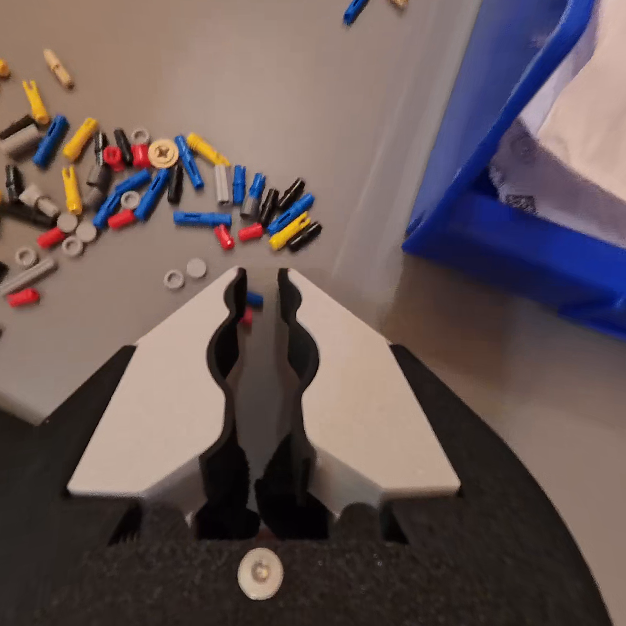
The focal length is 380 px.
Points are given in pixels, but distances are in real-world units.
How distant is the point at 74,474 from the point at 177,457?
1.7 centimetres

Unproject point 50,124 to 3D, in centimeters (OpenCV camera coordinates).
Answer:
(-11.4, -8.2, 15.1)

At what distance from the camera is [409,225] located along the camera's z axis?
166 mm

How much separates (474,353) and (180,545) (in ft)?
0.48

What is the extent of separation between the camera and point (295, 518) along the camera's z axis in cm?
14.5

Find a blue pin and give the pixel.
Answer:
(254,298)

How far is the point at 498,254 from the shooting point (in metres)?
0.13

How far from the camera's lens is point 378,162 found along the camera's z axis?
0.574 ft

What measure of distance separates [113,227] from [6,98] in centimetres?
7.7

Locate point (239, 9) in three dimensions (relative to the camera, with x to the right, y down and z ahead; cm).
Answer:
(-3.6, -14.2, 17.4)

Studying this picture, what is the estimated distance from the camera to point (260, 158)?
0.17 metres

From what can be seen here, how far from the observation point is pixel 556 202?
151mm

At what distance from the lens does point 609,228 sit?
0.14m

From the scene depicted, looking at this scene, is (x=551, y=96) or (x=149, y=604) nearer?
(x=149, y=604)

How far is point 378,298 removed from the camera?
16.6cm

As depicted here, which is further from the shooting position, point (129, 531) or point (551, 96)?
point (551, 96)

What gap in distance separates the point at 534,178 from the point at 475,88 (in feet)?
0.17

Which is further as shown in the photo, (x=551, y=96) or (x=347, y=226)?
(x=347, y=226)
